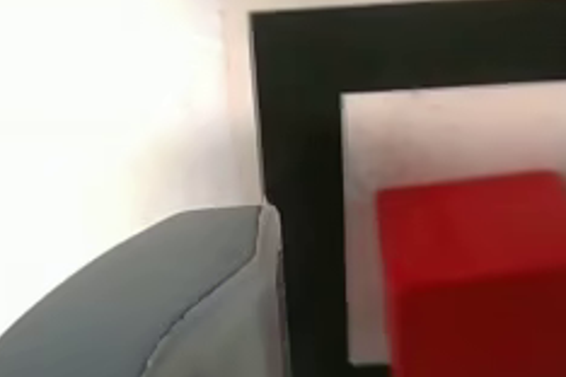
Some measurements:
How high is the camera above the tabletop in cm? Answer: 18.7 cm
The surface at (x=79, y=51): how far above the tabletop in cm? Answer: 0.0 cm
